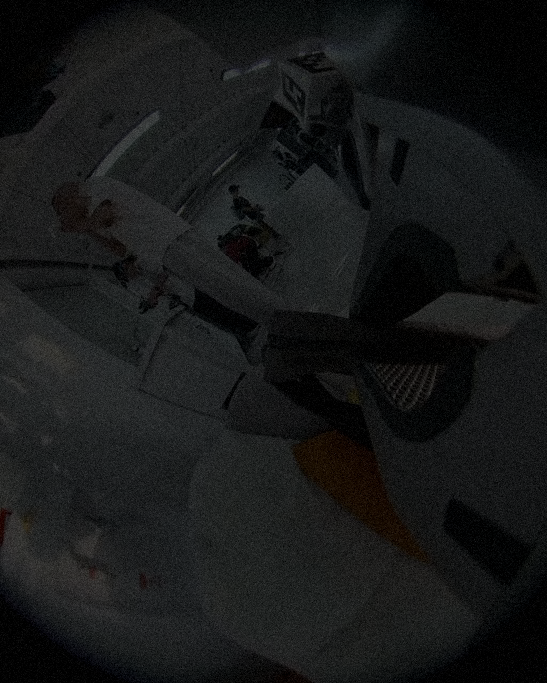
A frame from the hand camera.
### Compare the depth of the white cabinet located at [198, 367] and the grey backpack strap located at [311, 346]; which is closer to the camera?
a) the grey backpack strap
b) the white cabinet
a

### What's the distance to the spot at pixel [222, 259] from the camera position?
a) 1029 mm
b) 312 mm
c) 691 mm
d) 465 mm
c

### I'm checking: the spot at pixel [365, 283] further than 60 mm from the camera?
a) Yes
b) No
a

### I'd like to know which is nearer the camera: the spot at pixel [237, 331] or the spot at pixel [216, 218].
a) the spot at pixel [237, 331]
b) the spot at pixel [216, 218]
a

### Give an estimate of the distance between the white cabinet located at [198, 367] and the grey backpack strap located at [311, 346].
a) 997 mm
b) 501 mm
a

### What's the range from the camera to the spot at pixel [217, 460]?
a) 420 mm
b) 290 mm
b

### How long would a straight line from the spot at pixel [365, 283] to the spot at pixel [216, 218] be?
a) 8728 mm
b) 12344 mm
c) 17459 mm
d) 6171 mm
d

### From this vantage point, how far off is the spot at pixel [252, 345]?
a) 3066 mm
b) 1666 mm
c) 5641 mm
b

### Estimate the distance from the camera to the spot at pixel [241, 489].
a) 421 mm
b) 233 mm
b

